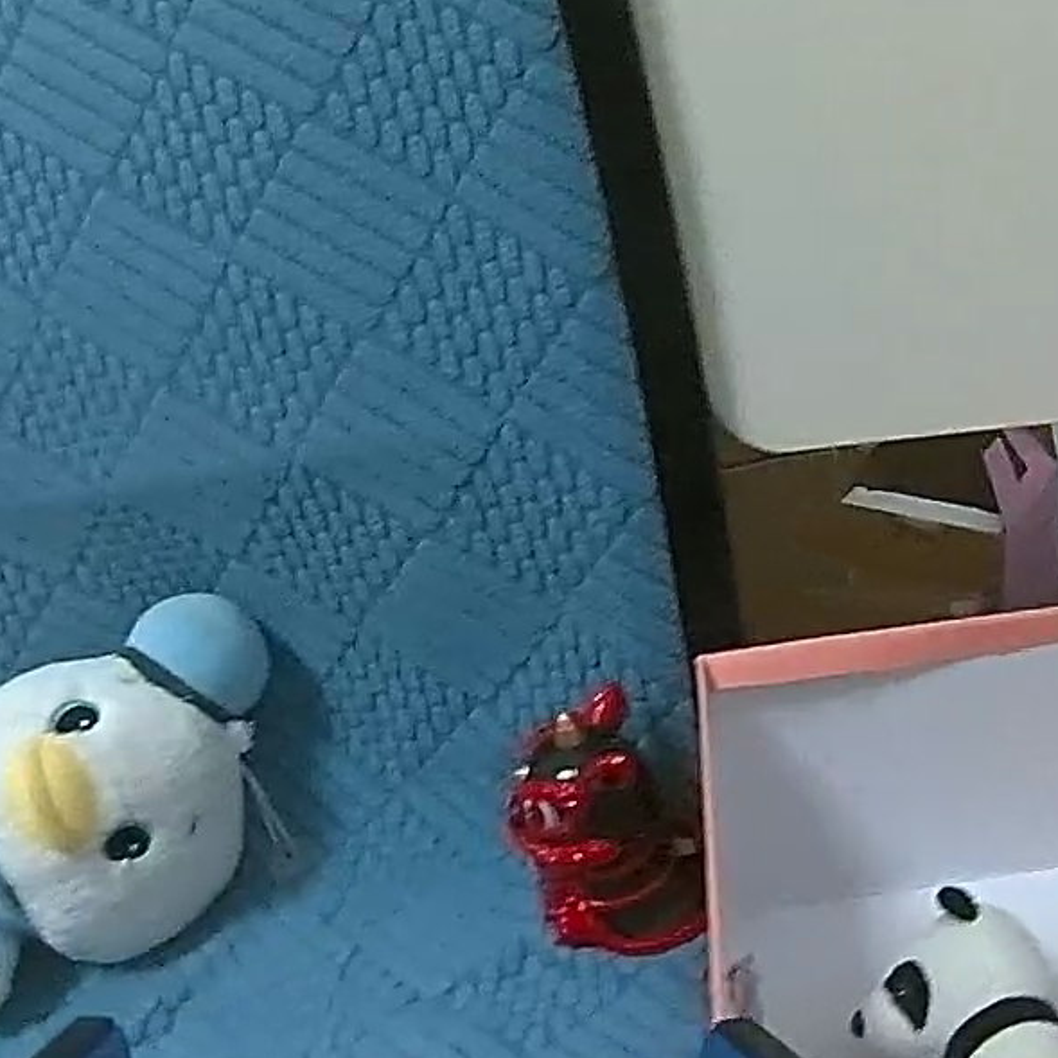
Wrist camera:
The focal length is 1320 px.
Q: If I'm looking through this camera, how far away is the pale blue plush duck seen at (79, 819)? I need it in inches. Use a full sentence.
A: The distance from the camera to the pale blue plush duck seen at (79, 819) is 20 inches.
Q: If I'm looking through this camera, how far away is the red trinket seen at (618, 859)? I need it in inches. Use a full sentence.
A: The distance from the camera to the red trinket seen at (618, 859) is 19 inches.
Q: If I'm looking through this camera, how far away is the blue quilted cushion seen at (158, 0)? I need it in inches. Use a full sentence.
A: The distance from the camera to the blue quilted cushion seen at (158, 0) is 17 inches.
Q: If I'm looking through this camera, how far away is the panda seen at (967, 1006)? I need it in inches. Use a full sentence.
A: The distance from the camera to the panda seen at (967, 1006) is 15 inches.
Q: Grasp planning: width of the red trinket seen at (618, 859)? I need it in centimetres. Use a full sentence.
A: Measured across, the red trinket seen at (618, 859) comes to 6 centimetres.
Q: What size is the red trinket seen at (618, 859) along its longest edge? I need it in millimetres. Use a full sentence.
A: At its longest, the red trinket seen at (618, 859) measures roughly 101 millimetres.
